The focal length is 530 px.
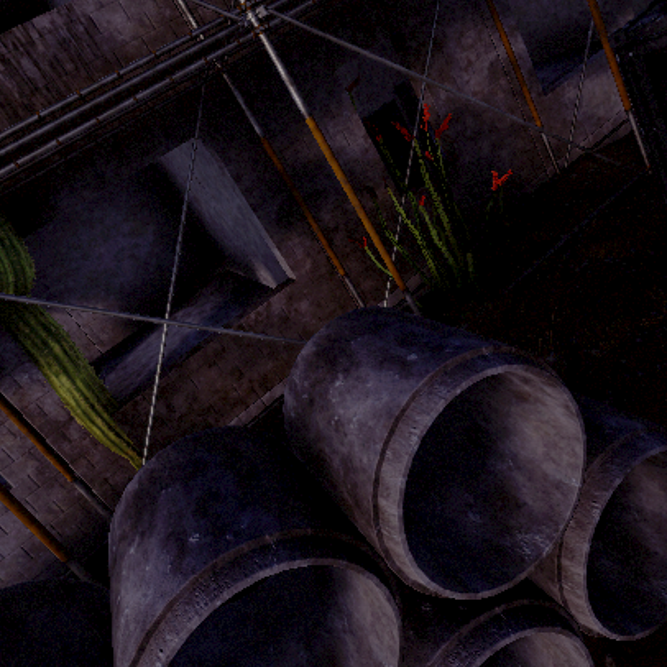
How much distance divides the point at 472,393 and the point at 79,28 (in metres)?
5.48

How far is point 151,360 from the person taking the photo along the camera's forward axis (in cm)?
1102

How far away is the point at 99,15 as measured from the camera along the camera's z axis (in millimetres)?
5367

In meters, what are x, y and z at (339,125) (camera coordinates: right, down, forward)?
(0.08, -2.80, 6.76)

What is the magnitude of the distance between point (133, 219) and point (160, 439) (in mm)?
8422

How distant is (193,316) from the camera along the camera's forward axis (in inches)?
481

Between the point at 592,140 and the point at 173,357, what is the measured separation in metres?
8.63

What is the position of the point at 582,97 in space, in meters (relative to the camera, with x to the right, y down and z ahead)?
(4.16, -3.96, 8.38)

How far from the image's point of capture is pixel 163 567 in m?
2.29

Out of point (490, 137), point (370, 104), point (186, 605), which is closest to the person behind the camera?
point (186, 605)

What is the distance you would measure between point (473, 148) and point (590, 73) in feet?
9.00

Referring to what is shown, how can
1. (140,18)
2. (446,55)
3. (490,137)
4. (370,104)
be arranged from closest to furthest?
(140,18) → (446,55) → (490,137) → (370,104)

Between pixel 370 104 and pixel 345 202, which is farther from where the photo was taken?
pixel 370 104

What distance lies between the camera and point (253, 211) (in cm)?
654

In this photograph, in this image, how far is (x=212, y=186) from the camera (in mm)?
9357

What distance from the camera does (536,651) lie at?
10.8 ft

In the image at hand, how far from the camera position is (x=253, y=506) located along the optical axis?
243 centimetres

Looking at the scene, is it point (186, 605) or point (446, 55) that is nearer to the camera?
point (186, 605)

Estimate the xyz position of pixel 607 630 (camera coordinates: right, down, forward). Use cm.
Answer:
(146, 156, 301)

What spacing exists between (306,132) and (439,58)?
2.37 m

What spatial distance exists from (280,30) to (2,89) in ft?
10.5

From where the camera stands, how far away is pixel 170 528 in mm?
2480

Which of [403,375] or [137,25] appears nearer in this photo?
[403,375]
